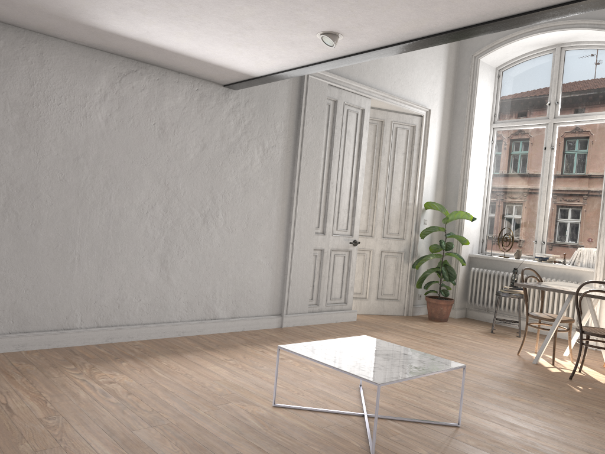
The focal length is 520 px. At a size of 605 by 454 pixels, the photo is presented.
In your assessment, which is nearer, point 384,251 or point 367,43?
point 367,43

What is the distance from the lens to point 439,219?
7.77m

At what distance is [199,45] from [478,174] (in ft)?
16.6

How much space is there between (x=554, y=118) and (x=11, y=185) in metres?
6.60

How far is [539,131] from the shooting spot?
7330mm

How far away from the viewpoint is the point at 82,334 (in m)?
4.39

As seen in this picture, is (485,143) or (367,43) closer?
(367,43)

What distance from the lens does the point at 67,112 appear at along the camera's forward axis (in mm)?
4207

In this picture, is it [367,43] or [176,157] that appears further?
[176,157]

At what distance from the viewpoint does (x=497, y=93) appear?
25.6ft

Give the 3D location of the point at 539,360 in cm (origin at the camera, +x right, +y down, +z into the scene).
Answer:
(234, 127, 519)

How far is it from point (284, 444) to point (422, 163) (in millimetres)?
5317

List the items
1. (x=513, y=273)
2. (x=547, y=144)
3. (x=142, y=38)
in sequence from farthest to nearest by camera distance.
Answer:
(x=547, y=144)
(x=513, y=273)
(x=142, y=38)

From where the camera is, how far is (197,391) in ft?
11.6

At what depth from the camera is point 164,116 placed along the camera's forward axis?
15.6ft

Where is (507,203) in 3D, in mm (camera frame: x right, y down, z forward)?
(2979, -414, 7623)

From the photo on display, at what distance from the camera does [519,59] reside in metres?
7.57

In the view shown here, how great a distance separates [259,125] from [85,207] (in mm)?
1977

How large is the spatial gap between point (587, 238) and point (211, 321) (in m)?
4.92

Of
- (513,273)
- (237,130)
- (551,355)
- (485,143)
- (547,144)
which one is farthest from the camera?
(485,143)

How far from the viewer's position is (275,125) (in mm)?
5608

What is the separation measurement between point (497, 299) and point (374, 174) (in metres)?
2.45

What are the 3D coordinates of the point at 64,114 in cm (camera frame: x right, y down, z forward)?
(-191, -93, 419)
